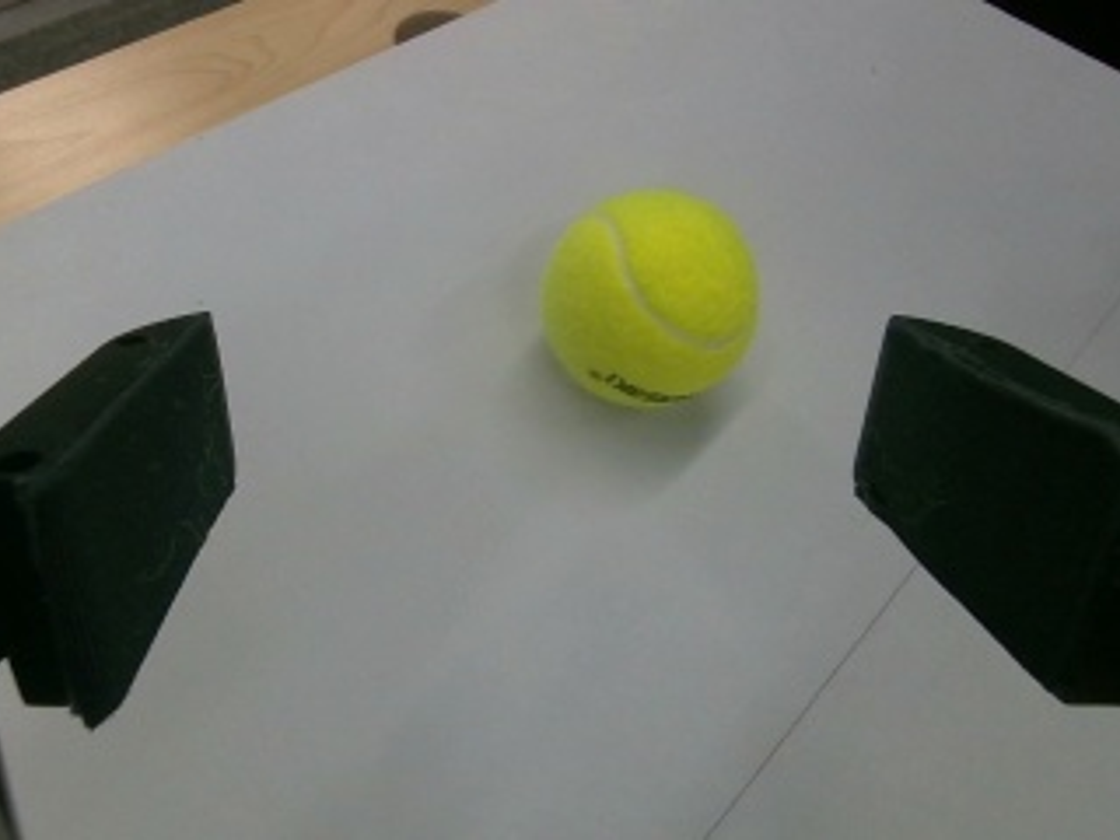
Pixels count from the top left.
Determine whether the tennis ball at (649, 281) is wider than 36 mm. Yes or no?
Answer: yes
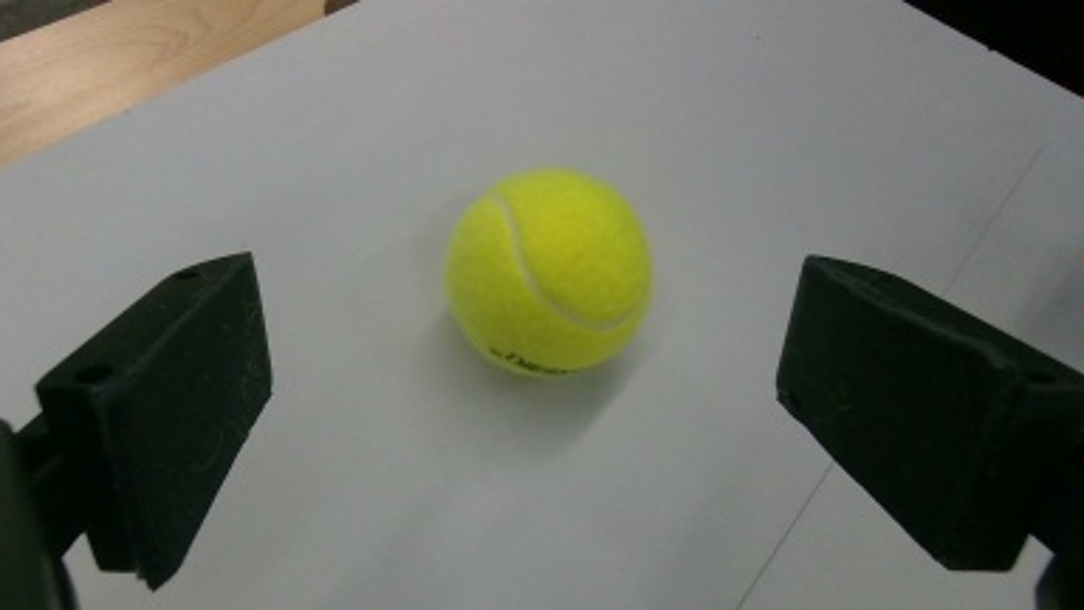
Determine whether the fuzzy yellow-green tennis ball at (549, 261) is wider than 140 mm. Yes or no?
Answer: no
